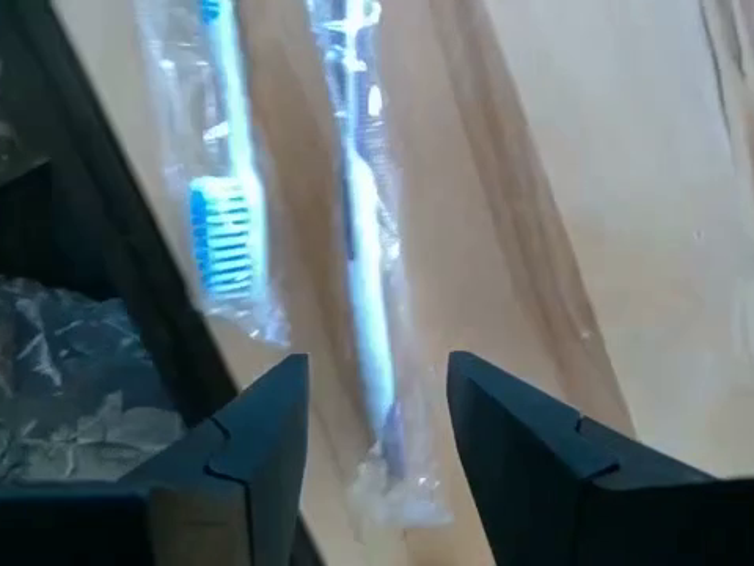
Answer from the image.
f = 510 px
Query: Is the toothbrush at (225, 197) still farther away than 1 cm along the line the tool tip is pointing?
Result: yes
Query: Across and up/down, how far is the toothbrush at (225, 197) from where the TCP is pointing in centimeters? A rough figure will do. Reply in plain English.
Result: 4 cm left and 3 cm up should do it.
